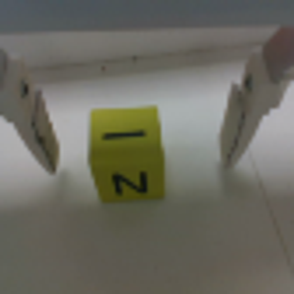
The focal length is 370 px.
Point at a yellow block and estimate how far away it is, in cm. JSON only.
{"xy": [127, 159], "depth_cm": 16.6}
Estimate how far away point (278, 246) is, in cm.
17.5
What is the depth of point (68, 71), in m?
0.249
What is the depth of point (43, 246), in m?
0.179
